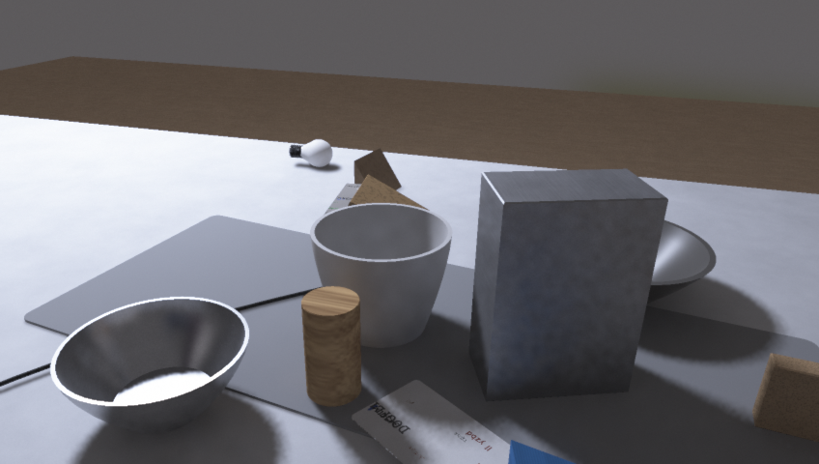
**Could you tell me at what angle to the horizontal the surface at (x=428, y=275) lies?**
81°

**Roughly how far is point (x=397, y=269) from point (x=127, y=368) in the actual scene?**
178 mm

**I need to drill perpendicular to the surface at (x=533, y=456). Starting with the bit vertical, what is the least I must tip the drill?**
24°

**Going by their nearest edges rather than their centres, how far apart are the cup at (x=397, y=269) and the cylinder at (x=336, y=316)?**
17 mm

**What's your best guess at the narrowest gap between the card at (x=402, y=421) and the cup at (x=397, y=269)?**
38 mm

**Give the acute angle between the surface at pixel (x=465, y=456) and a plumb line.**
90°

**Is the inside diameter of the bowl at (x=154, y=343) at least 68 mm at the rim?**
Yes

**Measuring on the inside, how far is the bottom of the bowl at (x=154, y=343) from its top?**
37 mm

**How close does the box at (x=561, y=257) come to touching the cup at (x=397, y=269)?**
23 mm

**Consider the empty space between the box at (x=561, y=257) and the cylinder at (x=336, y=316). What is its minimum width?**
75 mm

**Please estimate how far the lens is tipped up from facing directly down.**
65°

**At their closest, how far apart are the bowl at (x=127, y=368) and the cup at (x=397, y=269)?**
59 mm

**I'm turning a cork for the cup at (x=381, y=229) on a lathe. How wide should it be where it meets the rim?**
92 mm

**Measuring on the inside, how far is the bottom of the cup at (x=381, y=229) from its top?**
73 mm

